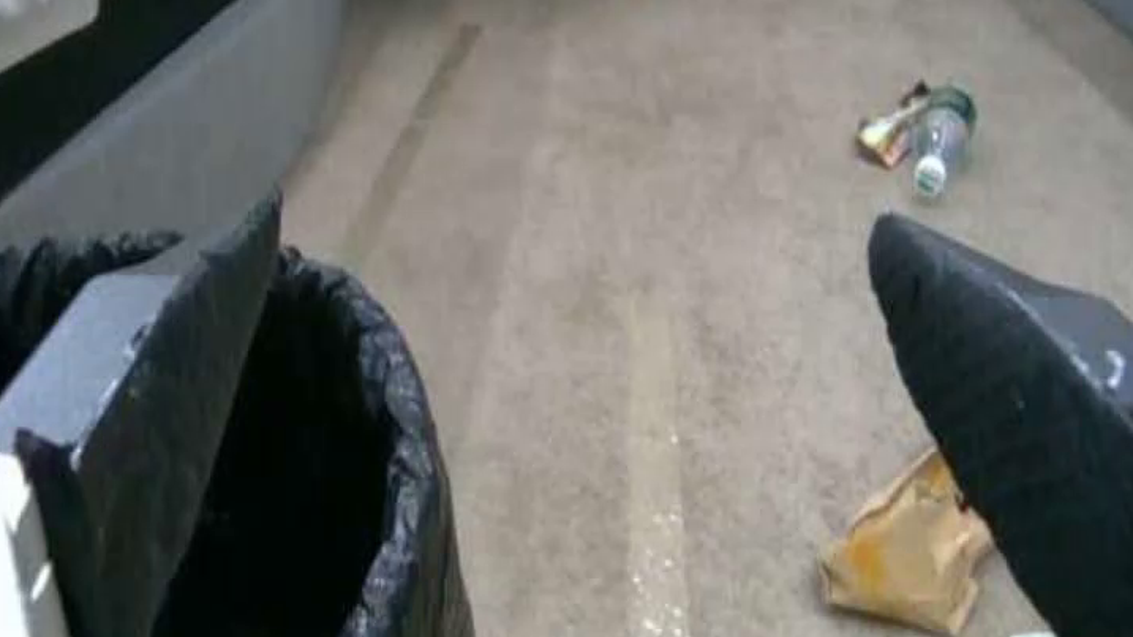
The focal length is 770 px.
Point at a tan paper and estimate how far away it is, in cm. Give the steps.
Location: (910, 550)
Edge pixels: (855, 519), (981, 555)
Apparent size = sqrt((981 - 855)^2 + (555 - 519)^2) = 131 px
Actual size: about 8.6 cm
Distance = focal length * actual size / apparent size = 770 * 8.6 / 131 = 50.5 cm
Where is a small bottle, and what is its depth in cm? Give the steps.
Location: (942, 131)
Edge pixels: (923, 197), (957, 88)
Apparent size = sqrt((957 - 923)^2 + (197 - 88)^2) = 114 px
Actual size: about 14.2 cm
Distance = focal length * actual size / apparent size = 770 * 14.2 / 114 = 95.9 cm
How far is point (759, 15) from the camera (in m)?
1.40
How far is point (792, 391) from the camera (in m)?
0.69
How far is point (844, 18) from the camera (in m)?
1.37
